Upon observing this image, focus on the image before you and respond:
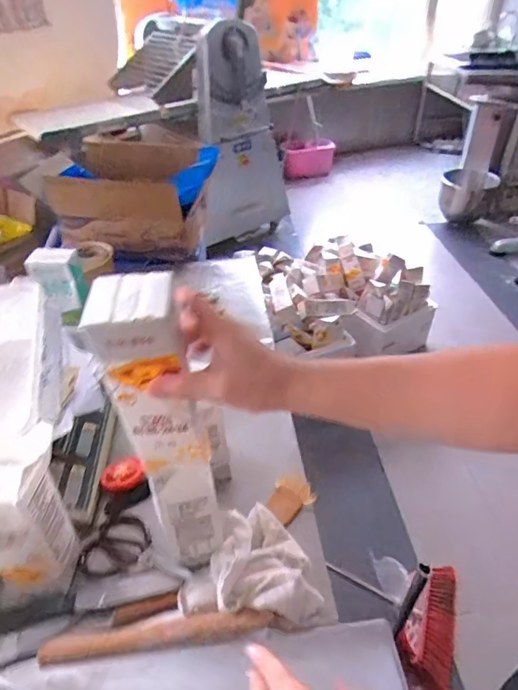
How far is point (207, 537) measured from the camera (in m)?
0.603

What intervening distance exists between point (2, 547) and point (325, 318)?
157.5cm

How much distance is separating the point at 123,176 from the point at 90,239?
313 mm

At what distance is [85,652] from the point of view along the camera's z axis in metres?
0.573

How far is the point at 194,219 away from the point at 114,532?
2.891 ft

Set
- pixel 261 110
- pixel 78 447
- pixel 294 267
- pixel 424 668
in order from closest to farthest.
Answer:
pixel 78 447 → pixel 424 668 → pixel 294 267 → pixel 261 110

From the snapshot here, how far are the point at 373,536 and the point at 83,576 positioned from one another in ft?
3.100

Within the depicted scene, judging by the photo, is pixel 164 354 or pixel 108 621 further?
pixel 108 621

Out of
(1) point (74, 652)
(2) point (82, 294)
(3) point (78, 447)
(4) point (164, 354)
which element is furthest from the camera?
(2) point (82, 294)

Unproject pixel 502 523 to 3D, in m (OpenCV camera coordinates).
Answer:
(0.703, 0.513, 1.325)

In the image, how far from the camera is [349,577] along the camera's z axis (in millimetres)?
1307

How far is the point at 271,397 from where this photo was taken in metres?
0.422

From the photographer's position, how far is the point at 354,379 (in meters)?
0.431

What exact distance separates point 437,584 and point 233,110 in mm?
2369

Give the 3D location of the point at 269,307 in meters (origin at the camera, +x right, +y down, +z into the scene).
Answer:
(0.046, -0.163, 1.966)

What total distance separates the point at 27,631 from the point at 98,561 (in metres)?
0.116

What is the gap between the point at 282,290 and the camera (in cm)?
202.8

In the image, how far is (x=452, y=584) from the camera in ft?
4.426

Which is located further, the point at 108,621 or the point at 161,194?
the point at 161,194

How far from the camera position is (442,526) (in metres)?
1.370

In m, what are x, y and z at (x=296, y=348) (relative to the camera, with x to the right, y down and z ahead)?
(0.155, 0.014, 1.910)

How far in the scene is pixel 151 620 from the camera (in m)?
0.598

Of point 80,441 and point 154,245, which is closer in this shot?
point 80,441
